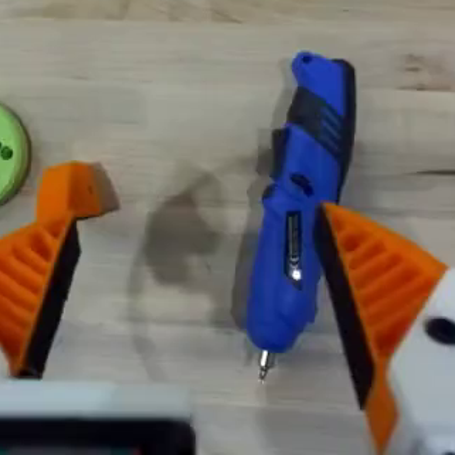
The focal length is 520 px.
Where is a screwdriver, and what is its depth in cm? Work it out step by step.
Location: (299, 207)
Opposite edges: (260, 374), (331, 60)
Span in pixels = √((331 - 260)² + (374 - 60)²) = 322 px
Actual span ≈ 21.9 cm
Depth = focal length · actual span / span in pixels = 520 · 21.9 / 322 = 35.4 cm
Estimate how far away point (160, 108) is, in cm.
38.7
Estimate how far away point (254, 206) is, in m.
0.38
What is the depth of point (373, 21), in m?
0.38
